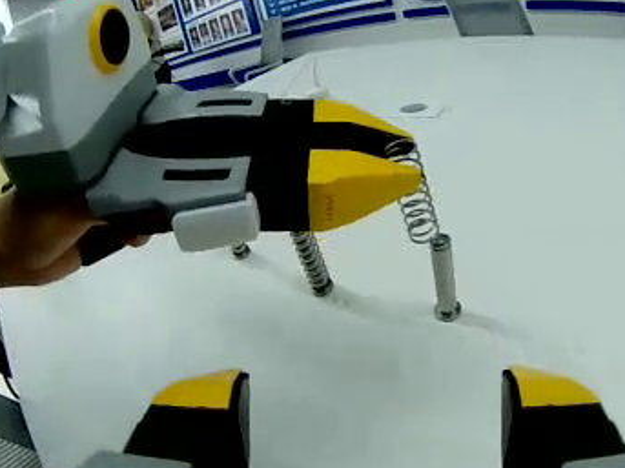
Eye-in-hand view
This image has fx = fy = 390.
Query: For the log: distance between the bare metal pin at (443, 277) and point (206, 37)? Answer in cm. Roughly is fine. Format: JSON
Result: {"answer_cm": 376}
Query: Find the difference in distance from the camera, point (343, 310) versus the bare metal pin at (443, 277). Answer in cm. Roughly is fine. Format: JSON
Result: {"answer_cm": 5}
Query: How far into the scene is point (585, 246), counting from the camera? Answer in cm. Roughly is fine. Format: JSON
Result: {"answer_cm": 22}
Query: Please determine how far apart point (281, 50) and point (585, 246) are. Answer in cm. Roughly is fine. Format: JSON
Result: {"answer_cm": 278}
